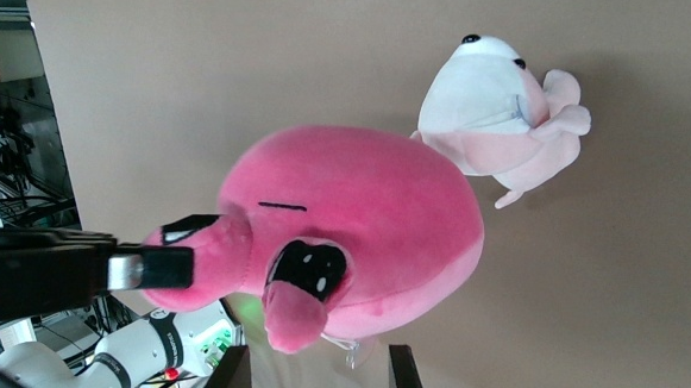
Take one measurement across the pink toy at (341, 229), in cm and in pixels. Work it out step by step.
Real span: about 18.4 cm
Endpoints: (195, 260), (476, 202)
Span in pixels = sqrt((476 - 195)^2 + (260 - 202)^2) = 287 px
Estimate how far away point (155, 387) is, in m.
0.97
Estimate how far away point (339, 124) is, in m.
0.64
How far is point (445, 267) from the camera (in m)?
0.29
